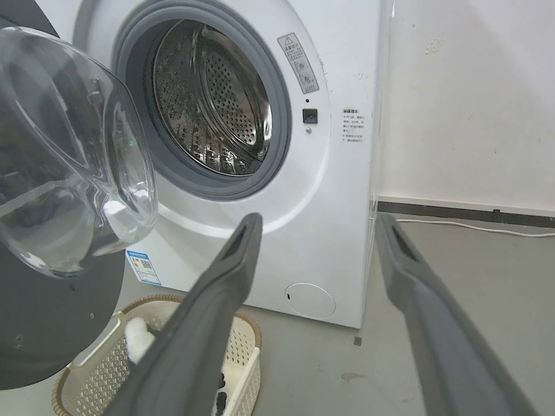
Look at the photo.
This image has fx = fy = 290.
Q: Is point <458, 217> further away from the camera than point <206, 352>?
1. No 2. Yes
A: 2
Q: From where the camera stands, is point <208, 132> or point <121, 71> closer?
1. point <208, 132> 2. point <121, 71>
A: 2
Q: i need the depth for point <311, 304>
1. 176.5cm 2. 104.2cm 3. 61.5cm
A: 3
